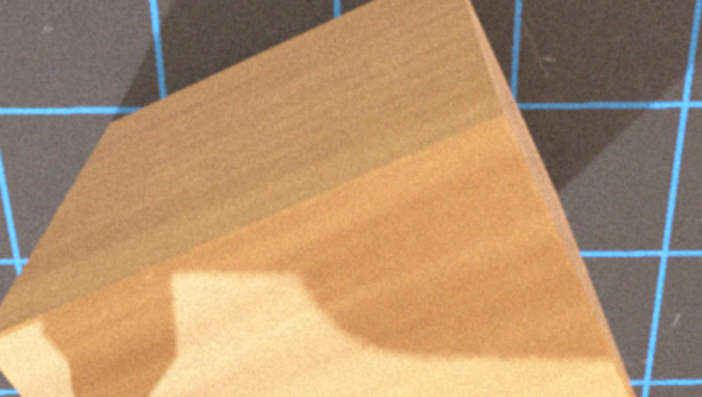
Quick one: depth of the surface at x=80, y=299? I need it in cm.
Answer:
14.2
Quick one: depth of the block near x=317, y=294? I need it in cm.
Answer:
14.1
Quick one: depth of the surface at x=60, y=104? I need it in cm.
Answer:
21.7
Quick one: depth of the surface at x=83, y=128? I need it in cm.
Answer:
21.9
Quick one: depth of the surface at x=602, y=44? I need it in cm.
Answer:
20.8
